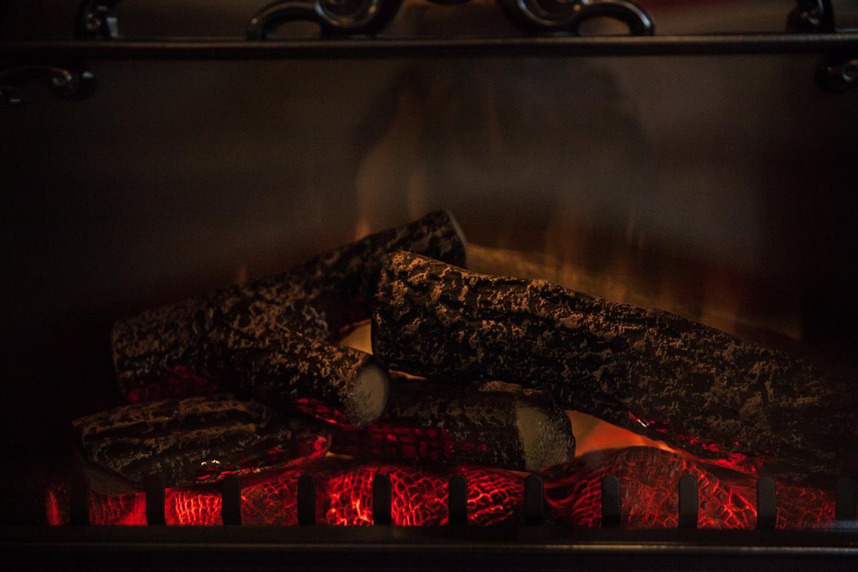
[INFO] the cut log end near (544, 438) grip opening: 3 cm.
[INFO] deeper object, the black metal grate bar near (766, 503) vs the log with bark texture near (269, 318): The log with bark texture.
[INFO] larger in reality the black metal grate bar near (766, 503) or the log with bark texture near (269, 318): The log with bark texture.
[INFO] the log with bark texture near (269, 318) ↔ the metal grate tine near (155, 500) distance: 12 cm.
